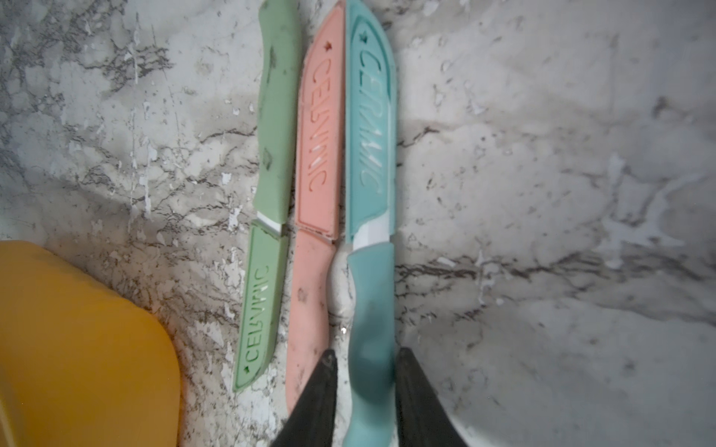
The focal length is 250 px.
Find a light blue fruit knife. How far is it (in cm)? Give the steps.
Location: (371, 90)
Opposite edges: (346, 223), (394, 223)
Apparent size = 394 - 346 = 48 px
Physical size ≈ 1.9 cm
Distance = focal length · physical size / apparent size = 250 · 1.9 / 48 = 9.9 cm
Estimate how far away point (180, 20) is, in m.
0.137
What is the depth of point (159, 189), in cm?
15.3
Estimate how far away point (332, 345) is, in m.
0.115
